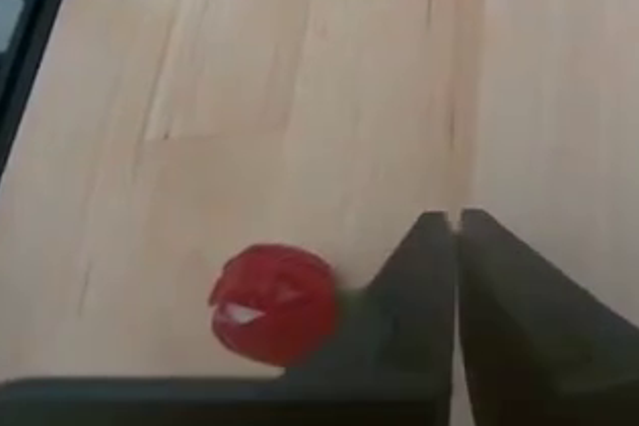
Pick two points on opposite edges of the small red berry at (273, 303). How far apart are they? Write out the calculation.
True span ≈ 2.2 cm
Edge pixels: (258, 361), (290, 246)
Span in pixels = sqrt((290 - 258)^2 + (361 - 246)^2) = 119 px
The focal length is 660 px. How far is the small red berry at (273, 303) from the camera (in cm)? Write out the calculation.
Depth = focal length * true span / span in pixels = 660 * 2.2 / 119 = 12.2 cm
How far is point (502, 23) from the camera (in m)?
0.143
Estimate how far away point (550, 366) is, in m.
0.060
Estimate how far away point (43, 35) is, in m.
0.222
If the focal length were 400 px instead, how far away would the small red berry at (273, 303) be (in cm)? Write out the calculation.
Depth = focal length * true span / span in pixels = 400 * 2.2 / 119 = 7.4 cm
